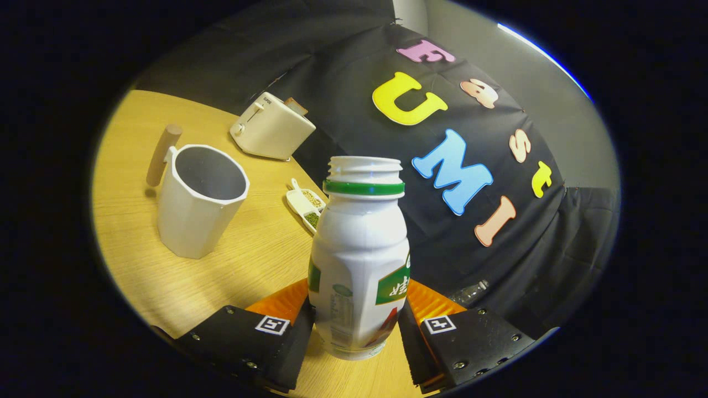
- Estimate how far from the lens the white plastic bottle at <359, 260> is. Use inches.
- 2.9 inches.
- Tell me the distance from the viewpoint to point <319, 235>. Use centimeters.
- 8.5 centimeters.
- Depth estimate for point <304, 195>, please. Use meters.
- 0.483 meters.
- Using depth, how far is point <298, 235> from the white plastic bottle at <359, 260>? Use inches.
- 11.9 inches.
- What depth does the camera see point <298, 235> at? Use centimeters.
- 34.9 centimeters.
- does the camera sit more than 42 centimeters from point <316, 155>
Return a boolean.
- True
